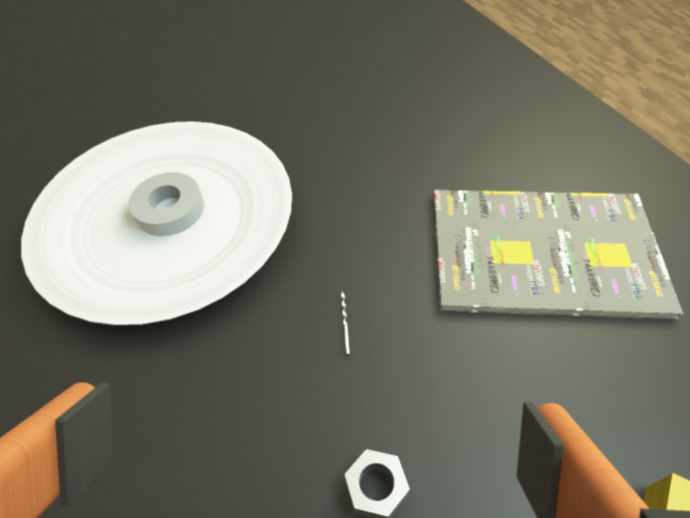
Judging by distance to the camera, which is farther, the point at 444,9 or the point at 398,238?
the point at 444,9

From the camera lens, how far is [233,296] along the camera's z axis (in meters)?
0.461

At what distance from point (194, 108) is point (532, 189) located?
406 mm

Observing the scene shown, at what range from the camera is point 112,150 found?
1.829ft

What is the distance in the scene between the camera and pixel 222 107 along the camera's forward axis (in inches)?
24.52

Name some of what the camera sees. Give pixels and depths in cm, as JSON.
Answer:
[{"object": "plate", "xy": [137, 265], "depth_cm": 48.0}, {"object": "book", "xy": [549, 255], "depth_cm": 46.5}, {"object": "nut", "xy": [385, 467], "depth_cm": 35.5}]

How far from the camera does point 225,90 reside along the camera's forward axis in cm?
64.2

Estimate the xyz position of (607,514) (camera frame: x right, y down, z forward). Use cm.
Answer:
(4.4, 4.3, 8.5)

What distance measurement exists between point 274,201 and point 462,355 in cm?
23.2

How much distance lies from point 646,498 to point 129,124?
62.4 centimetres

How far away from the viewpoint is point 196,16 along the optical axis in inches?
29.61

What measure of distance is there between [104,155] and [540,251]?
0.461 m

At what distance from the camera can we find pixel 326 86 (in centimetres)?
64.0

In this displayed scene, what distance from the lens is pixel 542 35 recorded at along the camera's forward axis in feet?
5.933

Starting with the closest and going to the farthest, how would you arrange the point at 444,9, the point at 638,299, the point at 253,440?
the point at 253,440
the point at 638,299
the point at 444,9

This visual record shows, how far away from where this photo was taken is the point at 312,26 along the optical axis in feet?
2.380

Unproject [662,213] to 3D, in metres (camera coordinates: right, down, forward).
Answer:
(0.313, -0.044, 0.502)

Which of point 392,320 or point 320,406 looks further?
point 392,320
